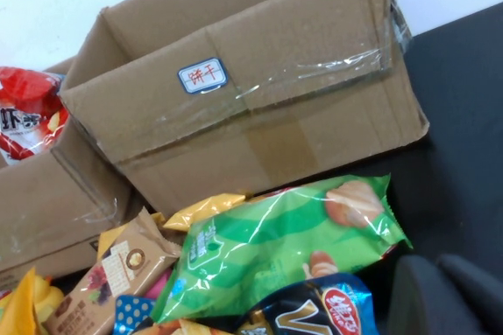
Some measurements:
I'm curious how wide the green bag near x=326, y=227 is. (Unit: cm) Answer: About 6.3 cm.
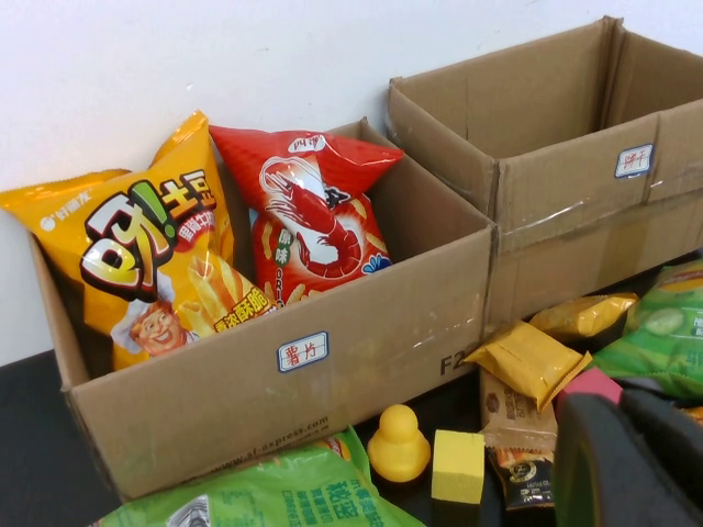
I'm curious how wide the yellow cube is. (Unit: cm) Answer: About 3.6 cm.
